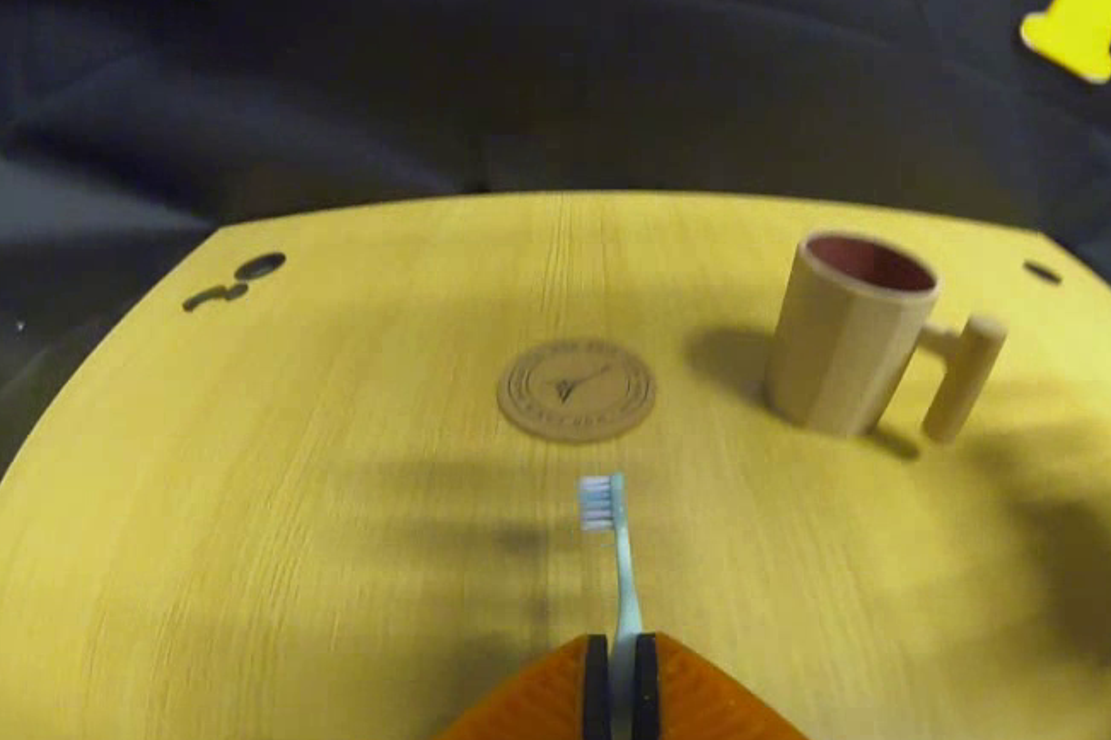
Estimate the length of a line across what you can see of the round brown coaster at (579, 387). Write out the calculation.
Real span ≈ 9.0 cm
Edge pixels: (499, 390), (654, 390)
Span in pixels = 654 - 499 = 155 px
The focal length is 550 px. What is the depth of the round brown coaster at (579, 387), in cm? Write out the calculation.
Distance = focal length · real span / span in pixels = 550 · 9.0 / 155 = 31.9 cm
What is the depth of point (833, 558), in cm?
22.8
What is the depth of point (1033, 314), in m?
0.39
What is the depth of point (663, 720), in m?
0.10
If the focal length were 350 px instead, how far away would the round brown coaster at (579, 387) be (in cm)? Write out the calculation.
Distance = focal length · real span / span in pixels = 350 · 9.0 / 155 = 20.3 cm
